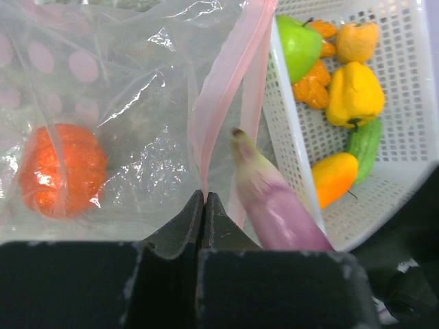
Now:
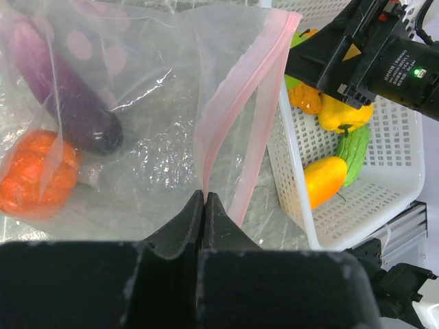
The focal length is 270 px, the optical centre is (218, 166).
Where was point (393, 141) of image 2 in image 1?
[407, 135]
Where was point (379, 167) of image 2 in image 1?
[393, 163]
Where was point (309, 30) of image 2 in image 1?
[312, 19]
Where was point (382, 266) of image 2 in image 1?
[399, 268]
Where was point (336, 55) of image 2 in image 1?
moved
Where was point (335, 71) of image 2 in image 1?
moved
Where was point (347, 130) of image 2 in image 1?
[357, 124]
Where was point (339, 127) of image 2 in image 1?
[348, 122]
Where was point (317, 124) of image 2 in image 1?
[324, 119]
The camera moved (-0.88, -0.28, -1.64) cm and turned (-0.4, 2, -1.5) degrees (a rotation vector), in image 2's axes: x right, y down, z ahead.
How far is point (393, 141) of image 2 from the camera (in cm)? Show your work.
Same point in image 1: (407, 135)
Lens distortion: small
Without the rotation = (407, 135) rotated by (0.4, -2, 1.5) degrees = (394, 139)
Disparity in y = 139 - 141 = -2 px, too small to triangulate
Depth ≈ 45.0 cm
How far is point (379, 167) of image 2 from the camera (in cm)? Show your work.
Same point in image 1: (393, 163)
Lens distortion: small
Without the rotation = (393, 163) rotated by (0.4, -2, 1.5) degrees = (380, 166)
Disparity in x = 380 - 379 = 1 px, too small to triangulate
Depth ≈ 48.7 cm
